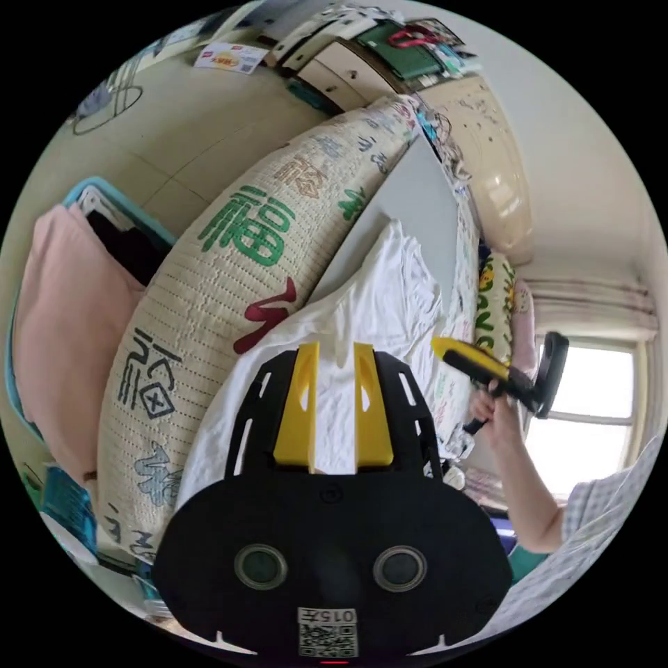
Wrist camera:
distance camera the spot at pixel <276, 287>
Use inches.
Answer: 9.7 inches
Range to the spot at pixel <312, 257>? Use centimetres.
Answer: 28.8 centimetres
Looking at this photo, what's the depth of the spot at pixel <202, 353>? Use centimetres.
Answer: 18.8 centimetres
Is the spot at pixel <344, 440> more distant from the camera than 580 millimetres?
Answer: no
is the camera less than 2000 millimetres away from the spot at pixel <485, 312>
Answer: yes
